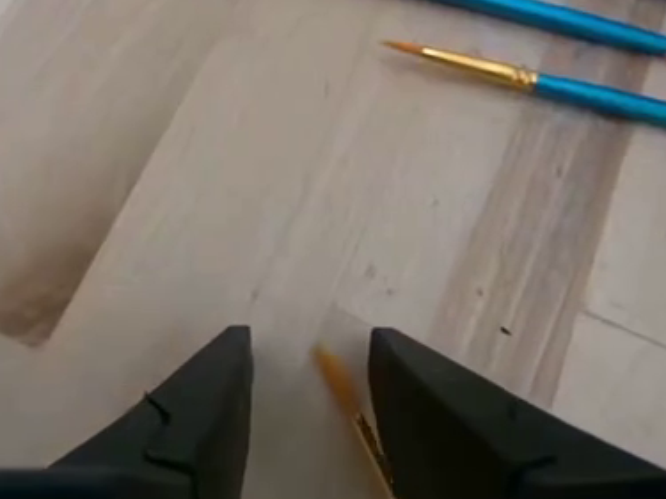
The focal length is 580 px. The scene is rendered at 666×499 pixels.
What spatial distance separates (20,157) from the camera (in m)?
0.104

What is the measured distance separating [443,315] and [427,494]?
0.126 feet

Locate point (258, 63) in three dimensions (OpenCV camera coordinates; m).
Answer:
(-0.016, -0.039, 0.119)

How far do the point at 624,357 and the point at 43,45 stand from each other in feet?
0.428

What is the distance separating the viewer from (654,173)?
129mm

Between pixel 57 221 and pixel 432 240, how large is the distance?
73mm

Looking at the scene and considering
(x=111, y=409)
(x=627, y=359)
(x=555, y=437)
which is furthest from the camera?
(x=627, y=359)

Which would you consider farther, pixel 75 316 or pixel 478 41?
pixel 478 41

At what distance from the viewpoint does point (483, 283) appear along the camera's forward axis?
0.116 meters

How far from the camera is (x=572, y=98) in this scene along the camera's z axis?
127 millimetres

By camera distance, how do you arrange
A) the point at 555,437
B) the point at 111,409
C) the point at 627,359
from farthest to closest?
the point at 627,359 → the point at 111,409 → the point at 555,437

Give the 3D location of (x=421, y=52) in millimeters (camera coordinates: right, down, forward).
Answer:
(18, -41, 123)

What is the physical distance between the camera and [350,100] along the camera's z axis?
0.120 metres

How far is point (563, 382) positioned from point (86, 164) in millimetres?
100

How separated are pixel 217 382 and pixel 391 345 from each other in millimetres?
32

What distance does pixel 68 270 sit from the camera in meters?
0.101

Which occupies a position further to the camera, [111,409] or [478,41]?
[478,41]

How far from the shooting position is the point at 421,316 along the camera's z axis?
112mm

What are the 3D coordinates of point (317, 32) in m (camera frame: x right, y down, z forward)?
(-0.004, -0.046, 0.123)

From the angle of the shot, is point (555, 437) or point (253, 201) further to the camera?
point (253, 201)

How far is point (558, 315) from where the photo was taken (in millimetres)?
117

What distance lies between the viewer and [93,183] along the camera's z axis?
0.106 m
